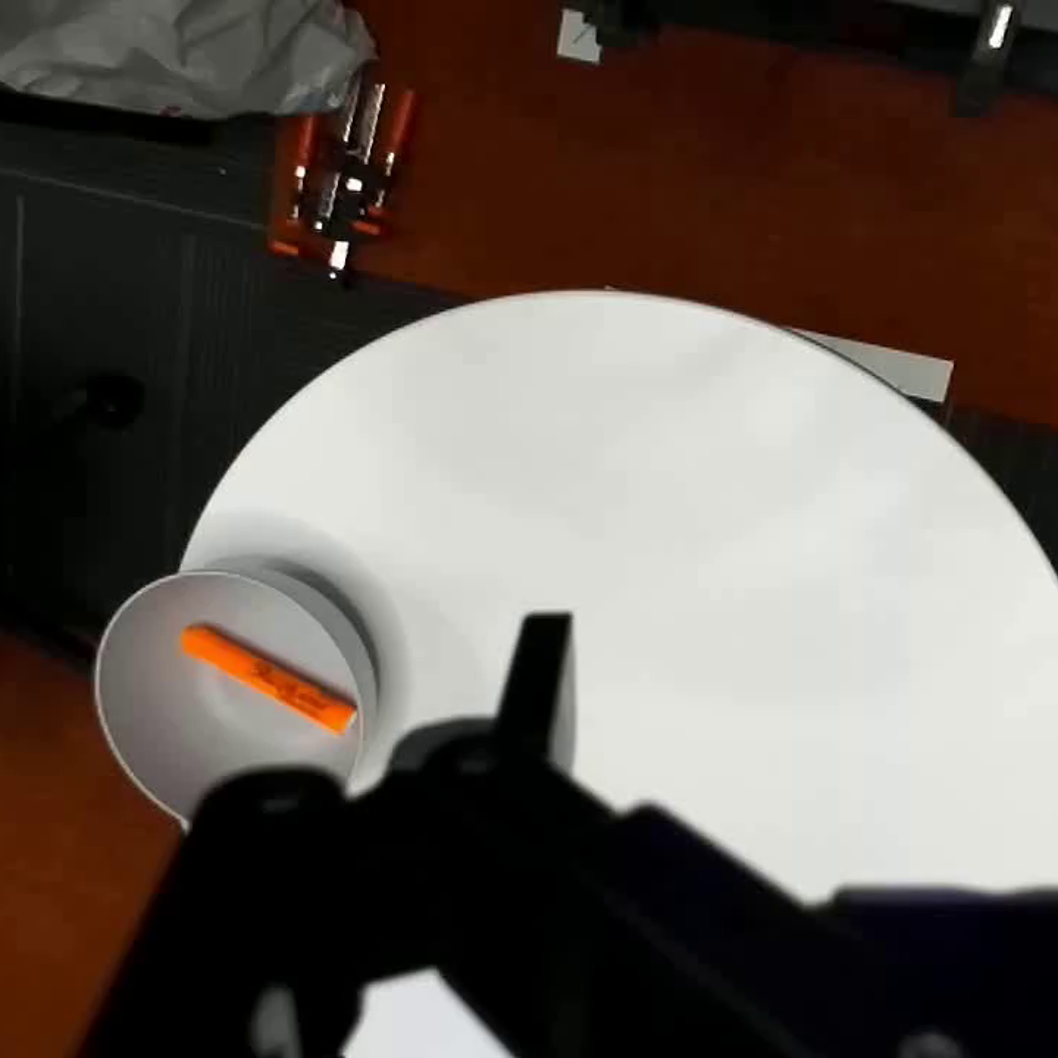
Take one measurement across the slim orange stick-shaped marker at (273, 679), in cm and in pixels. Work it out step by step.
Actual span ≈ 12.4 cm
Opposite edges: (182, 630), (353, 722)
Apparent span = √((353 - 182)² + (722 - 630)²) = 194 px
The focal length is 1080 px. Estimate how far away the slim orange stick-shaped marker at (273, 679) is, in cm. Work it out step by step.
Depth = focal length × actual span / apparent span = 1080 × 12.4 / 194 = 69.0 cm
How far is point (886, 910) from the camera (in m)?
0.094
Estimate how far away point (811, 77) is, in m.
1.316
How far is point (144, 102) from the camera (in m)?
1.240
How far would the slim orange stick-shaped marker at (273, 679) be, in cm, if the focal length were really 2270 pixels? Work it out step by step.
Depth = focal length × actual span / apparent span = 2270 × 12.4 / 194 = 145.1 cm
